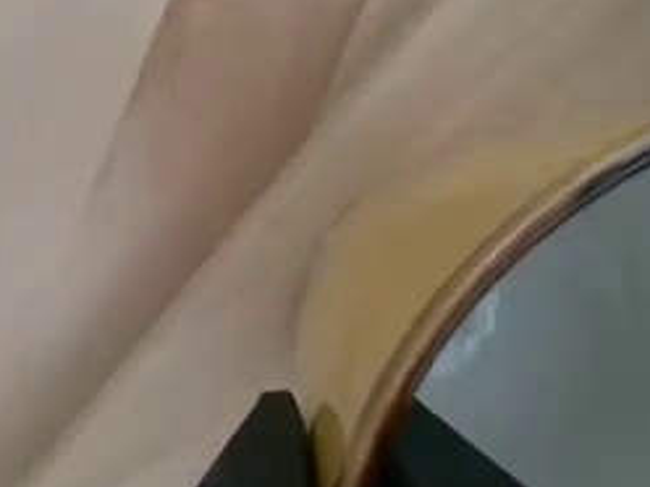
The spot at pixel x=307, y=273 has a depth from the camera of 20 cm.
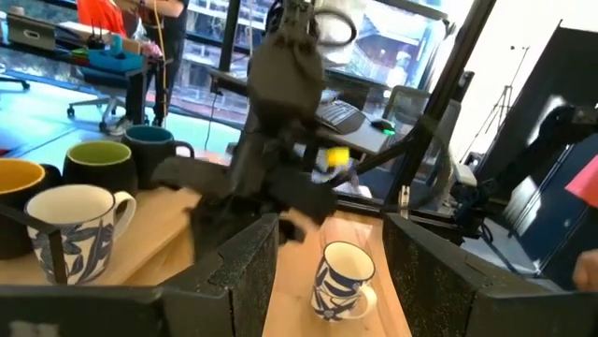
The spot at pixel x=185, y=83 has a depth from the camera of 358 cm.
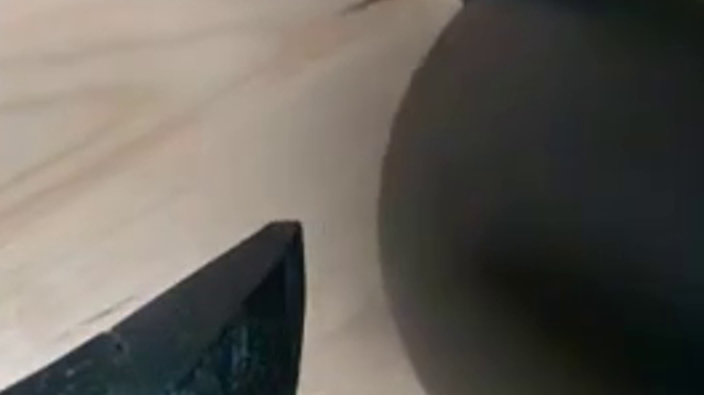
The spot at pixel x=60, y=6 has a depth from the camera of 14 cm.
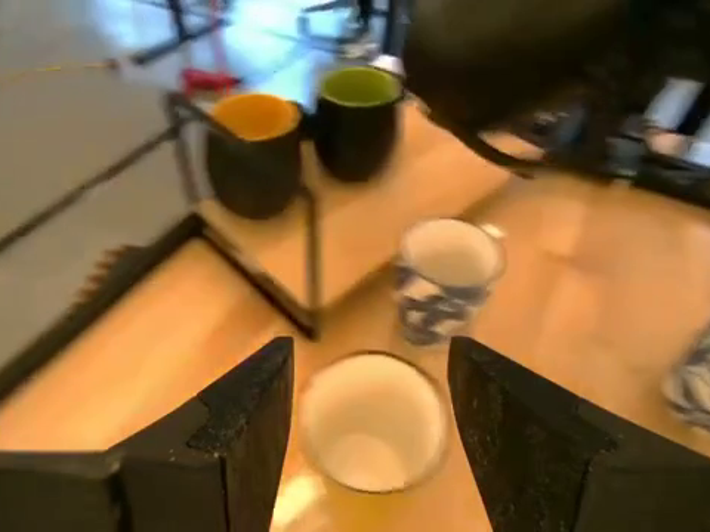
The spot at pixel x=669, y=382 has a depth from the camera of 46 cm.
